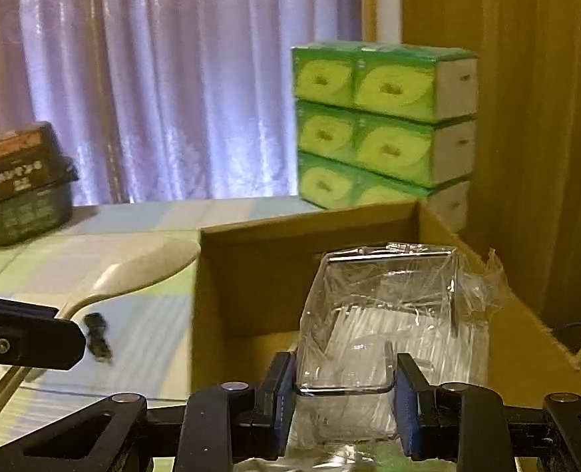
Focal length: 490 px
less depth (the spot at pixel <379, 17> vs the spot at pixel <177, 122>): The spot at pixel <379, 17>.
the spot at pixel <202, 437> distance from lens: 0.079 metres.
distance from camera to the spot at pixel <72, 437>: 0.077 metres.
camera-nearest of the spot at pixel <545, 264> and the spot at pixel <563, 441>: The spot at pixel <563, 441>.
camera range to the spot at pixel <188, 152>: 1.701 metres.
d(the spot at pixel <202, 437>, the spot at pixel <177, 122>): 1.673 metres.
